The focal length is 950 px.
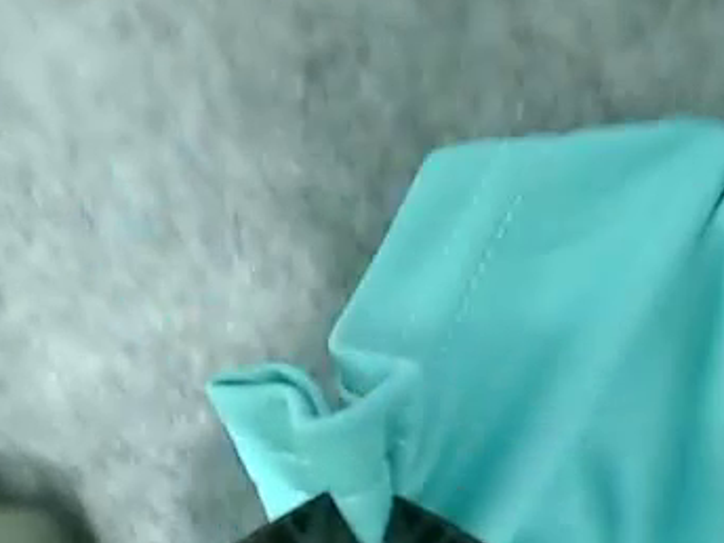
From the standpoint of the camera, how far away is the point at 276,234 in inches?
6.65

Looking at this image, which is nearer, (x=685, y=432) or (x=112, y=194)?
(x=685, y=432)

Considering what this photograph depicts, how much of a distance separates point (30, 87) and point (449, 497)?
0.098 metres

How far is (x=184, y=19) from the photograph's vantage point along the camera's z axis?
16.3 cm

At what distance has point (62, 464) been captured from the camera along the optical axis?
0.182m

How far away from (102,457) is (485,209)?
0.292 ft

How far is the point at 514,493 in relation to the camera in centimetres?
14.3

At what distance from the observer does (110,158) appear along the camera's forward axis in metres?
0.169

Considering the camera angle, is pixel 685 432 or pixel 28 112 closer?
pixel 685 432

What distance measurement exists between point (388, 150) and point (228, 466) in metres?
0.067

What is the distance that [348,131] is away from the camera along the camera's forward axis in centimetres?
16.4

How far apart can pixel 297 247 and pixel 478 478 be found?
0.053m

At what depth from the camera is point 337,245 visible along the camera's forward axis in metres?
0.168

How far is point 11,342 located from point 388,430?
0.079 m

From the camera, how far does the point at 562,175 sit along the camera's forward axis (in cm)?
14.3

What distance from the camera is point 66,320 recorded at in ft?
0.576

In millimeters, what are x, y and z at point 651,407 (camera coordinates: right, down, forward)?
(45, 21, 144)

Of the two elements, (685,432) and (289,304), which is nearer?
(685,432)

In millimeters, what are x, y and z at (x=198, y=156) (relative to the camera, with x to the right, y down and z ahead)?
(-28, -19, 167)

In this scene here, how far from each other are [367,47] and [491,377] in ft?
0.193

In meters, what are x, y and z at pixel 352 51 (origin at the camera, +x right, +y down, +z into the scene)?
(-0.001, -0.036, 0.161)
